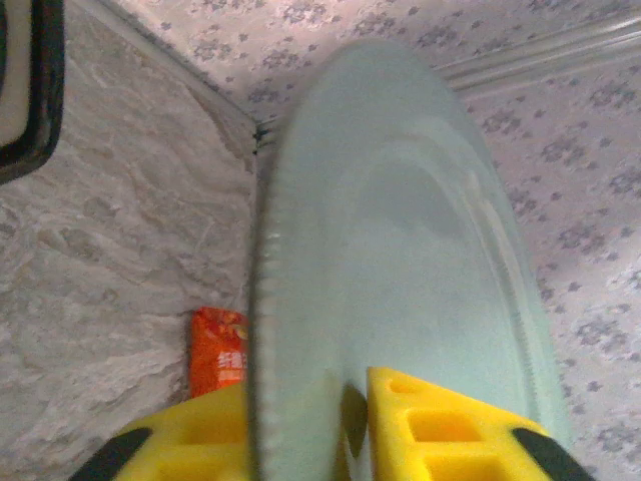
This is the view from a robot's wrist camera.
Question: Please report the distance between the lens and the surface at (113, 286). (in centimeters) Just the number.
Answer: 35

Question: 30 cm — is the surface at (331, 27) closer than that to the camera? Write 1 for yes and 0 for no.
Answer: 0

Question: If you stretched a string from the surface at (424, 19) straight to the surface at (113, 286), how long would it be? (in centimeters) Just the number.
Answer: 45

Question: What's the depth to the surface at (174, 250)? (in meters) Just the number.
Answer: 0.43

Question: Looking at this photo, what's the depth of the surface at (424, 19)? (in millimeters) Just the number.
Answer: 463

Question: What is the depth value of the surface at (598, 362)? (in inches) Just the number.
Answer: 18

